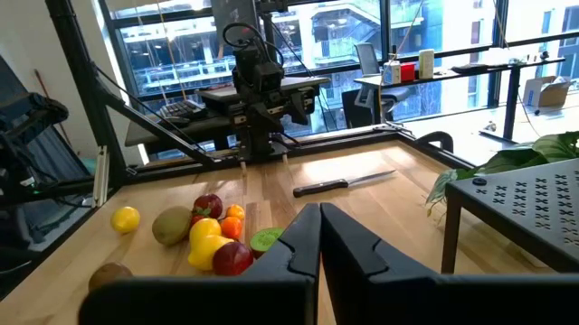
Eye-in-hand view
Answer down or up: on screen, which way is the fruit located at (x=232, y=257) from the dark red apple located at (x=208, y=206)? down
Is a 500 mm forward movement of the gripper going to undershoot the dark red apple with the fingertips? (Y/N) N
quick depth q: does the leafy plant need to go farther from the cam or closer to the cam to get to the dark red apple? farther
As seen from the wrist camera, should the leafy plant be pushed left or right so that it lines up with the gripper? left
If the robot picked up the leafy plant, would it need to carry it left or right to reach the fruit located at (x=232, y=257)? left
Would the dark red apple be to the right of the fingers in this picture? (Y/N) N
Should the fruit located at (x=232, y=257) go down or up in the frame in order to reach the leafy plant? up
